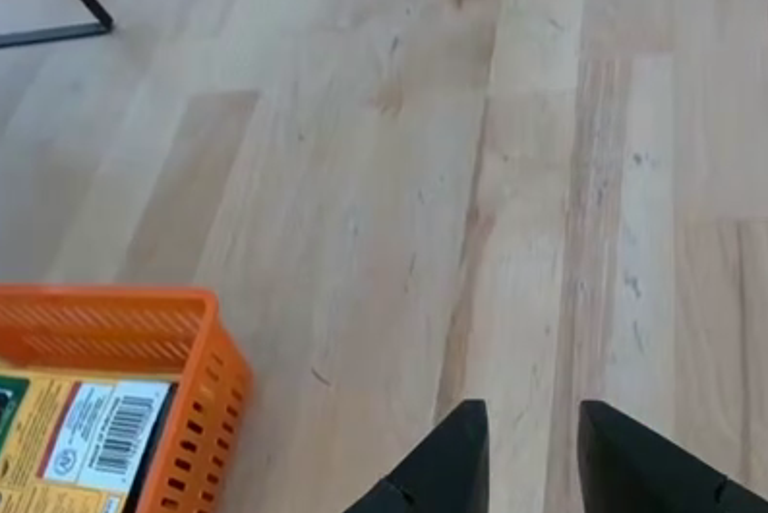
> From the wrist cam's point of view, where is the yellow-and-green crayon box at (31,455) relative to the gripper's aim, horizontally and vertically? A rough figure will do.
Left by 0.18 meters; down by 0.08 meters
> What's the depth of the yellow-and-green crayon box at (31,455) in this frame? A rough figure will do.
About 0.24 meters
